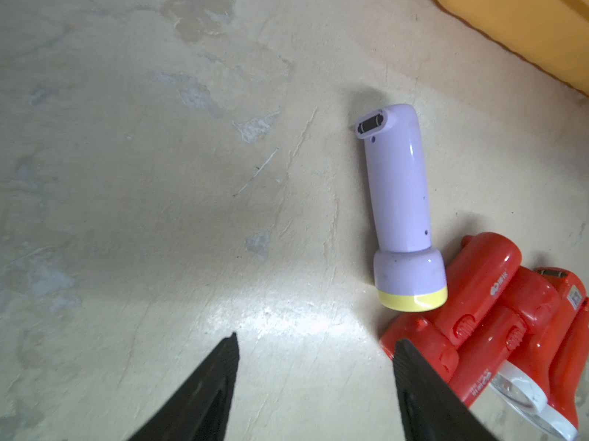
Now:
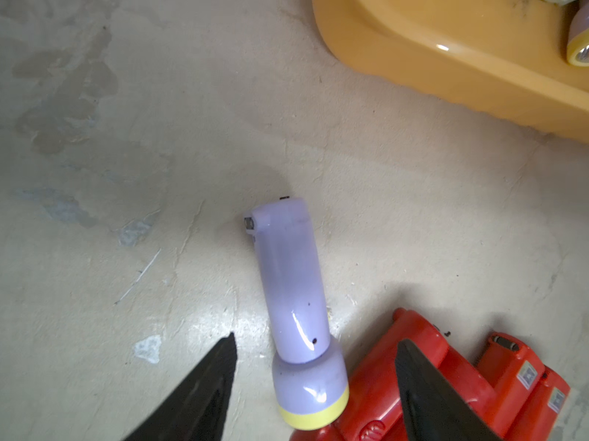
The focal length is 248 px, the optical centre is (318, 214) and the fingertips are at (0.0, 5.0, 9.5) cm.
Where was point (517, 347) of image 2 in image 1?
[565, 274]
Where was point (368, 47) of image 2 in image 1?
out of view
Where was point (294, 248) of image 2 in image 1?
[412, 146]
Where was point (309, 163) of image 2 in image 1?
[403, 90]
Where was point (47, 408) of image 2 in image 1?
[162, 293]
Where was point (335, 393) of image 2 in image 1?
[439, 283]
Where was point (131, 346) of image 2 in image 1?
[243, 240]
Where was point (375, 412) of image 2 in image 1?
[467, 308]
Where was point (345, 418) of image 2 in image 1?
[438, 314]
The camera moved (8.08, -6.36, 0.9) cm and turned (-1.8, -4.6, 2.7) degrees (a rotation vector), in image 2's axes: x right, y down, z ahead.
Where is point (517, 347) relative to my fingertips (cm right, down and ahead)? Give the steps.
Same point in image 1: (565, 274)
Lens distortion: small
With the camera's turn undone = (565, 274) rotated by (1.8, 4.6, -2.7) degrees = (609, 258)
Disparity in x = 609 − 517 = 92 px
Pixels from centre = 609 − 318 = 291 px
Depth = (focal length × move right − pixels from centre × move ahead) ÷ disparity = (248 × 8.08 − 291 × 0.9) ÷ 92 = (2003.84 − 261.9) ÷ 92 = 1741.94 ÷ 92 = 18.9 cm
Right of the camera ≈ 15.2 cm
Down from the camera ≈ 9.6 cm
From the fingertips = (right, down, depth) − fingertips = (15.2, 9.6, 18.9) − (0.0, 5.0, 9.5) = (15.2, 4.6, 9.4) cm
If I closed now, would that point be between the fingertips? no
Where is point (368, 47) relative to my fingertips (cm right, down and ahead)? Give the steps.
Same point in image 1: out of view, so can't triangulate
Depth by eye ≈ 12.9 cm
Right of the camera ≈ 2.6 cm
Down from the camera ≈ -8.1 cm
From the fingertips = (right, down, depth) − fingertips = (2.6, -8.1, 12.9) − (0.0, 5.0, 9.5) = (2.6, -13.1, 3.4) cm
If I closed now, would that point be between the fingertips? no
